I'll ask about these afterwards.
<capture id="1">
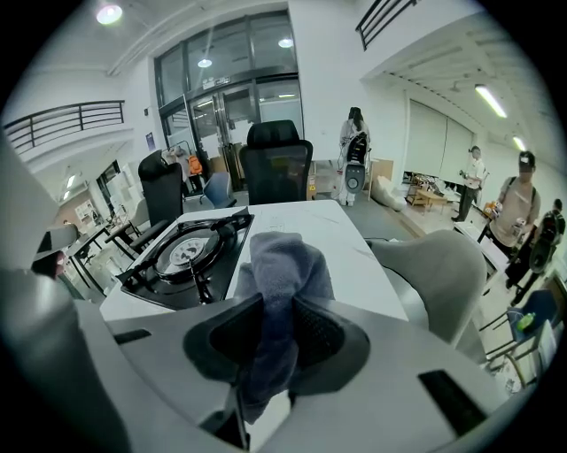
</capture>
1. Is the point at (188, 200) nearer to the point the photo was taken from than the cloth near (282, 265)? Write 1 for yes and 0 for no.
0
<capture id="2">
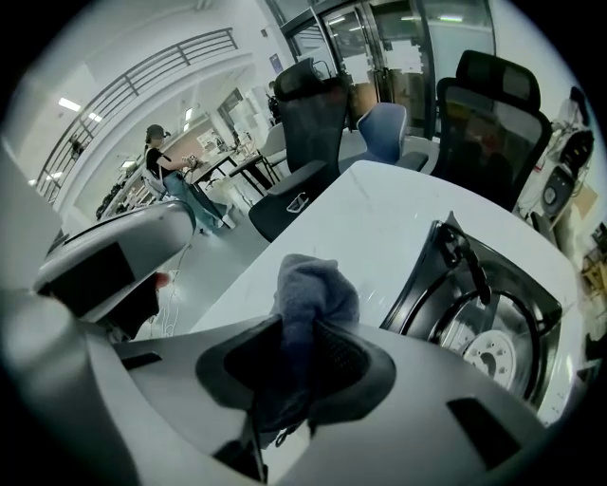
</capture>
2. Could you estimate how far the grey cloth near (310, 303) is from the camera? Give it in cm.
9.6
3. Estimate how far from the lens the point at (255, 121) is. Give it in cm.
325.6
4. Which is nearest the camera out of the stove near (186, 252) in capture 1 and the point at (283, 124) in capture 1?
stove near (186, 252) in capture 1
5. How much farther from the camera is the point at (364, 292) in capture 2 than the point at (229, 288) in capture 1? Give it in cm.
4.2
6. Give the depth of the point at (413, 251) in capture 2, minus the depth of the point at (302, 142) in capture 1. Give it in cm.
-61.6
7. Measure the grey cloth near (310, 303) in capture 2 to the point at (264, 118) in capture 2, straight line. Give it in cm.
457.2
